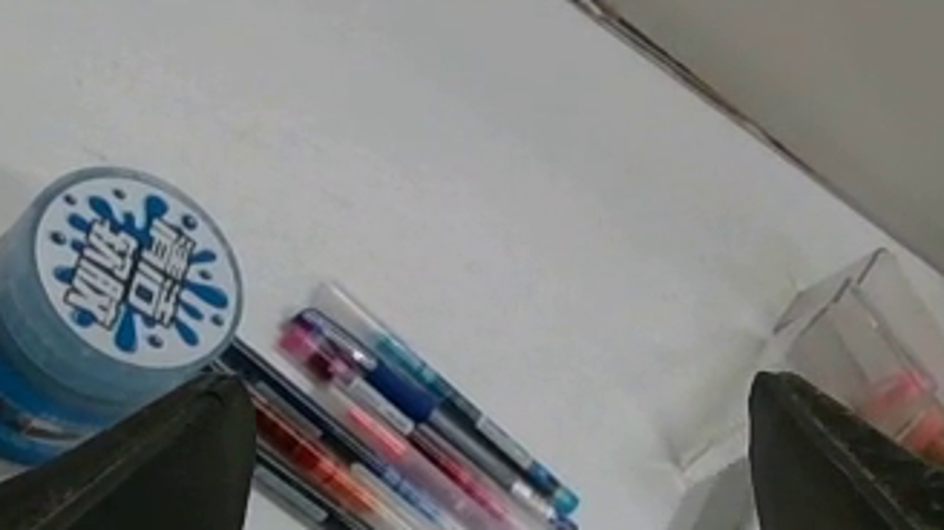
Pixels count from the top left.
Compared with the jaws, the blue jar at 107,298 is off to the left.
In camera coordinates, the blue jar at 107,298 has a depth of 291 millimeters.
